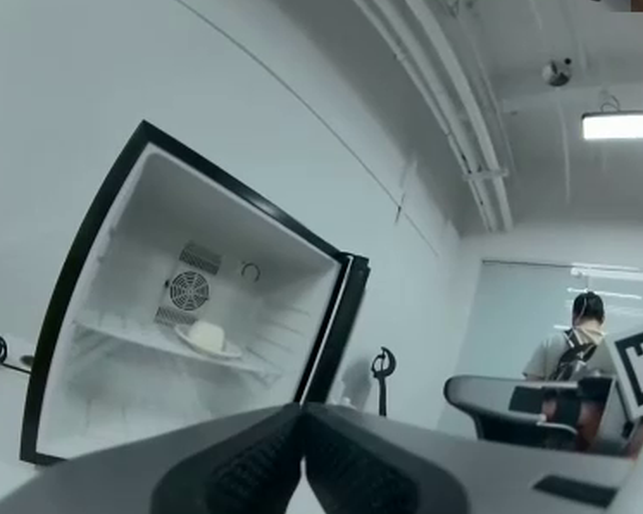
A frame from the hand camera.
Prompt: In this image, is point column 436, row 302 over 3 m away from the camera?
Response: no

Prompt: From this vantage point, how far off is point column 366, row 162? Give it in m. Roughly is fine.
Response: Estimated at 1.65 m.

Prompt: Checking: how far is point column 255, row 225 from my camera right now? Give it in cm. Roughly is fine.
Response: Close to 42 cm.

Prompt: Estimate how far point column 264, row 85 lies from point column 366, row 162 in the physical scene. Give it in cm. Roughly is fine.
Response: Looks like 80 cm.

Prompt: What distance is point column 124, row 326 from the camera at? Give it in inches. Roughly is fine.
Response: It's about 13 in away.

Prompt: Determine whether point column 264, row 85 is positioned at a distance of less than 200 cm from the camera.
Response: yes

